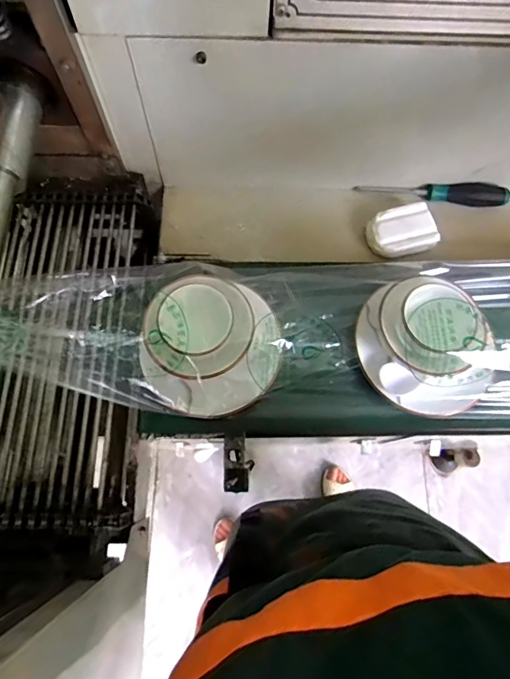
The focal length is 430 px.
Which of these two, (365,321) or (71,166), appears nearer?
(365,321)

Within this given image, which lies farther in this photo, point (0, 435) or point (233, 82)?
point (233, 82)

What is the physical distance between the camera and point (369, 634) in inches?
8.13

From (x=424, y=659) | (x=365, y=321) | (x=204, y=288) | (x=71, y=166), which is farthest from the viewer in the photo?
(x=71, y=166)

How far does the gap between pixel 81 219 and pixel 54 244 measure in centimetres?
4.7

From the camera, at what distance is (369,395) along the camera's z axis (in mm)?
489

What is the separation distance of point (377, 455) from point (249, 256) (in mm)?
940

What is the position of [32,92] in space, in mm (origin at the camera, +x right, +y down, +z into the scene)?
(-227, -252, 417)

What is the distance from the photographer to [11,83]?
402 mm

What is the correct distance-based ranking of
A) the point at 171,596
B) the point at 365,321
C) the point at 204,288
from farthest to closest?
the point at 171,596 > the point at 365,321 > the point at 204,288

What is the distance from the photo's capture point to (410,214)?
1.876 feet

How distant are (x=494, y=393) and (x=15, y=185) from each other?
543 millimetres

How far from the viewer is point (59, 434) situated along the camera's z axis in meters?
0.463

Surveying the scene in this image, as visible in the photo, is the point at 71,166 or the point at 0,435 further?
the point at 71,166

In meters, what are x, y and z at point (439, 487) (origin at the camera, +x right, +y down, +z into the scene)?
(0.537, 0.426, 1.281)

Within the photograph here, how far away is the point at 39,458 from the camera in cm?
45.6

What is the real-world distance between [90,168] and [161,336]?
0.282m

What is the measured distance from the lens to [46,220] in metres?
0.528

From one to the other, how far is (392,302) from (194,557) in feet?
3.483

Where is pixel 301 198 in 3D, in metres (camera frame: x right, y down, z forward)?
(0.067, -0.201, 0.594)

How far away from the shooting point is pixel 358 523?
1.659 feet

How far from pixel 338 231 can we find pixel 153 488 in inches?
38.23

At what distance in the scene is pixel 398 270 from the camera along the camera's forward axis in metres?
0.486
